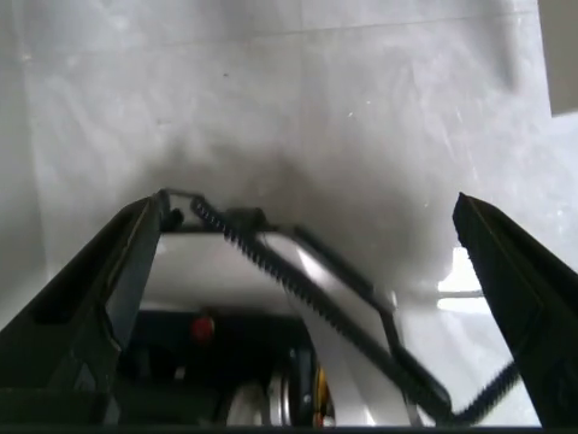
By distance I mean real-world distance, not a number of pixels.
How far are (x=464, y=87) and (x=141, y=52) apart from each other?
0.528 m

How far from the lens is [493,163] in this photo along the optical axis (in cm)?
59.5

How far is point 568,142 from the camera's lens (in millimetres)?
556

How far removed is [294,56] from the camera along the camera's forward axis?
62.3 cm

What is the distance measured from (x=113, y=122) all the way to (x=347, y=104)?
0.426 meters

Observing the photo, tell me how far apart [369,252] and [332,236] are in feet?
0.220

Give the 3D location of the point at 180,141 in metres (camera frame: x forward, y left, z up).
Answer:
(0.704, 0.196, 0.136)

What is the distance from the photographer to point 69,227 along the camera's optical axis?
0.780m

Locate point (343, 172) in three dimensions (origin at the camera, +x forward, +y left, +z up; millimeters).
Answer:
(658, -91, 73)

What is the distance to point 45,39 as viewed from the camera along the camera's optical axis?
695 mm

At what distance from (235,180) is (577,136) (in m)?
0.521

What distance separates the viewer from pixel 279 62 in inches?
24.86

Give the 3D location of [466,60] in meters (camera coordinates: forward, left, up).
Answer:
(0.571, -0.256, 0.226)

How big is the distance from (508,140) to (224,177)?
1.500ft

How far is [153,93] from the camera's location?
686 millimetres

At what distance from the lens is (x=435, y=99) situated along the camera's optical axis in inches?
23.43

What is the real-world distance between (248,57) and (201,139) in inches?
6.37

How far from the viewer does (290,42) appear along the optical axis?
2.031ft
